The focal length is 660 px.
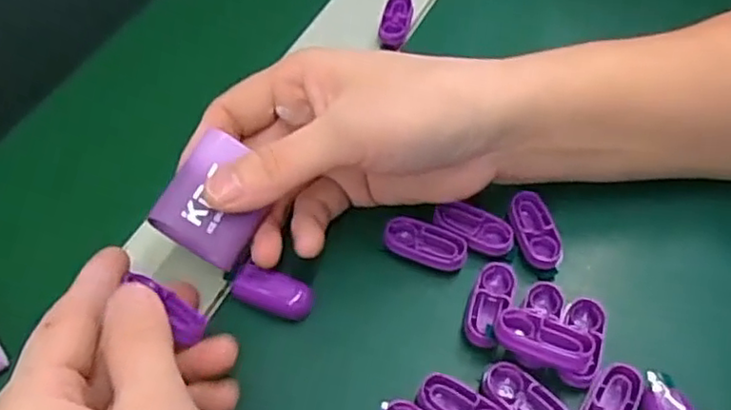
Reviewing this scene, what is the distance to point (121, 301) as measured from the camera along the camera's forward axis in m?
0.204

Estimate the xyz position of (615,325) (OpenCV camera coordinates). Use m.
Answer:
(0.100, 0.049, 0.264)

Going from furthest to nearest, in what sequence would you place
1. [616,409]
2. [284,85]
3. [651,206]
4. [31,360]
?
1. [651,206]
2. [284,85]
3. [616,409]
4. [31,360]

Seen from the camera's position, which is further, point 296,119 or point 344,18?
point 344,18

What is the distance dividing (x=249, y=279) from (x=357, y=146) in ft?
0.230

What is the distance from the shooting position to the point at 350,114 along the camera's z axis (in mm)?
223

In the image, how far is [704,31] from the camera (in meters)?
0.260

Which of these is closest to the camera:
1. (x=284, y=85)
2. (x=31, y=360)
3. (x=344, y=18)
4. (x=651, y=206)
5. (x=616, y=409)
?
(x=31, y=360)

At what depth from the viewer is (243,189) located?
0.226m

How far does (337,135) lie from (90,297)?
96 mm

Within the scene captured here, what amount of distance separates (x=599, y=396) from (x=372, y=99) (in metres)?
0.131

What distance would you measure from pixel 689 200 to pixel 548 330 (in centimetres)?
10.0

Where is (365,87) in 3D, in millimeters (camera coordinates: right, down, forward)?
(0, -42, 232)

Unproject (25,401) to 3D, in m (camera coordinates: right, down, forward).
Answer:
(-0.088, 0.051, 0.172)

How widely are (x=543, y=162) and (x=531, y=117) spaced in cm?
2.6

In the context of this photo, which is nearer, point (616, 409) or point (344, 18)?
point (616, 409)

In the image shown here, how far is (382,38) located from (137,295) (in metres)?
0.191

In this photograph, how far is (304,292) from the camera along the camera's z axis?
25.5 centimetres

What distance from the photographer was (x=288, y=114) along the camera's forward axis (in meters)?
0.258

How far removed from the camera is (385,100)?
22.8 cm

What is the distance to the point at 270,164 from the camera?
228 millimetres

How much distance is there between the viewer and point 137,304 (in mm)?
204

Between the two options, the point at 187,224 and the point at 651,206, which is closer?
the point at 187,224
